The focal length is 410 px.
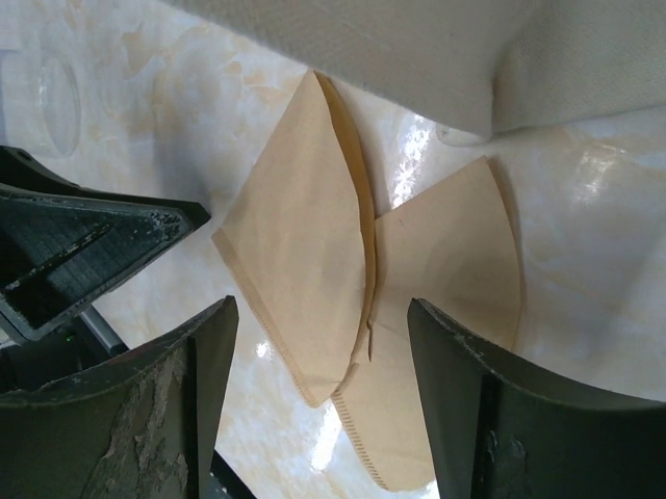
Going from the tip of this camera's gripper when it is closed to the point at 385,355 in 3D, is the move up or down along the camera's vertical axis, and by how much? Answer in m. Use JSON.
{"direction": "down", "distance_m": 0.023}

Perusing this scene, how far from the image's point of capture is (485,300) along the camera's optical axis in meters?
0.142

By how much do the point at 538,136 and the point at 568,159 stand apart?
11mm

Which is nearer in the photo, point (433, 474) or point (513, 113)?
point (513, 113)

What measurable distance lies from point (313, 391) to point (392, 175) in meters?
0.112

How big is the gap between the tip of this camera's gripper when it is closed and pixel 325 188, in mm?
56

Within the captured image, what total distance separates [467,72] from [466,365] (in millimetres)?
74

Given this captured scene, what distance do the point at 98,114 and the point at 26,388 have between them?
0.249 meters

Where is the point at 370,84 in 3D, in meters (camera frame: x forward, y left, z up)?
(0.075, -0.007, 0.031)

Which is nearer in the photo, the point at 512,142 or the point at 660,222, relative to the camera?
the point at 660,222

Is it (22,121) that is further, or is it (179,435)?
(22,121)

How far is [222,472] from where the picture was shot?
29.0 cm

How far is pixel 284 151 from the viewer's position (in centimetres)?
19.4

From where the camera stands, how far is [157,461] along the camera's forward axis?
79mm

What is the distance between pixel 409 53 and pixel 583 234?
0.259 ft

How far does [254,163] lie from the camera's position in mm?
211

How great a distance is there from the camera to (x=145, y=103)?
0.271 m

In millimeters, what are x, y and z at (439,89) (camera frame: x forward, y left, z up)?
(97, -26, 39)

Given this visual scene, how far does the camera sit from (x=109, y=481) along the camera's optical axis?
0.066m

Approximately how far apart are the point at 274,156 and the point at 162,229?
0.063 m

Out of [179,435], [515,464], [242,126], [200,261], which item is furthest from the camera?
[200,261]

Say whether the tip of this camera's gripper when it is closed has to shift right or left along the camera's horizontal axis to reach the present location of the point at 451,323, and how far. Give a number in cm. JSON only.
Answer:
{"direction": "right", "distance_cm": 3.7}

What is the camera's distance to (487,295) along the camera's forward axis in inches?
5.56

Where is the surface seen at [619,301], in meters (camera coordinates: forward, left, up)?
(0.119, -0.084, -0.014)

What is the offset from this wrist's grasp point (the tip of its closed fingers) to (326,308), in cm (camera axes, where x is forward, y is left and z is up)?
(4.0, -0.1, -0.5)

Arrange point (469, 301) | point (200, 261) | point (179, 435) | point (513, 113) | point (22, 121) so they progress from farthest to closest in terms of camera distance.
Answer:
point (22, 121), point (200, 261), point (469, 301), point (513, 113), point (179, 435)

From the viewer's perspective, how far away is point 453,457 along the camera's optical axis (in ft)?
0.324
